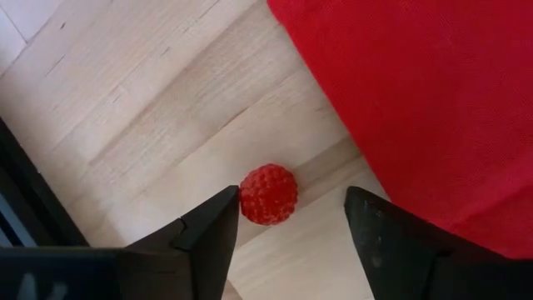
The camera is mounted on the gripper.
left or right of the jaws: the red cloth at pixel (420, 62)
My answer: right.
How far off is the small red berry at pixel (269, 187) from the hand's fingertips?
1.8 centimetres from the fingertips.
